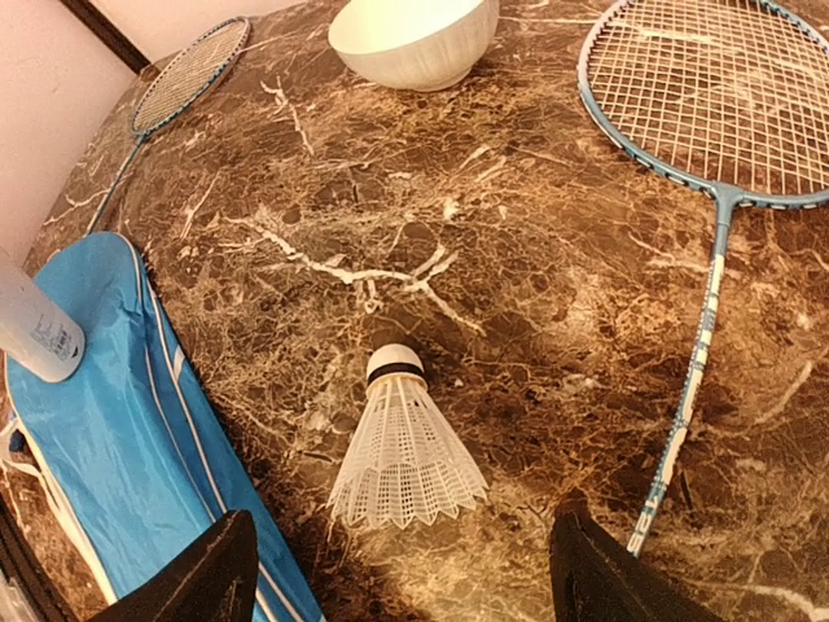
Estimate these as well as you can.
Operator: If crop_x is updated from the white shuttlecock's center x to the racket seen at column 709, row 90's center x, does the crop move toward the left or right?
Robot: Right.
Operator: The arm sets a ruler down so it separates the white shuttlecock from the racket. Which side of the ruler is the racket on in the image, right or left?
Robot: Right.
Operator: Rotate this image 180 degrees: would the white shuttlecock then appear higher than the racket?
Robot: Yes.
